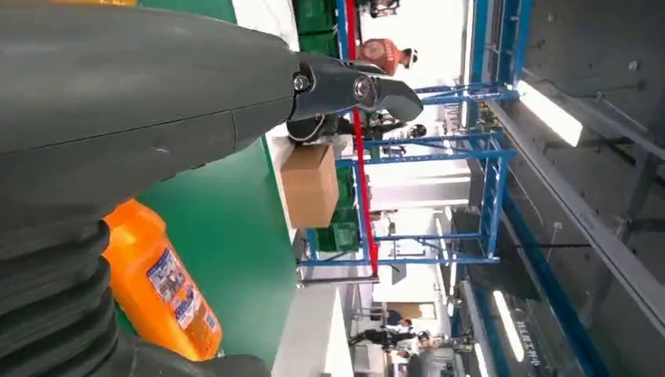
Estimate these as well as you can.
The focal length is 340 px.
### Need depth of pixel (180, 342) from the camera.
16 in

